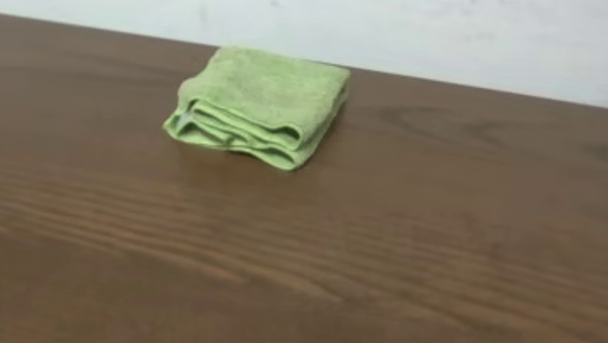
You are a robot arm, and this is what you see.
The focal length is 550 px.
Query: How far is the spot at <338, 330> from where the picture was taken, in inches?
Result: 12.1 inches
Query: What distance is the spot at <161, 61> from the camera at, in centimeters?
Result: 59.7 centimeters
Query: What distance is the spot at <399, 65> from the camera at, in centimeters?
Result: 64.2 centimeters
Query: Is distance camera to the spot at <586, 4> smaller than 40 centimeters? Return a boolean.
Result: false
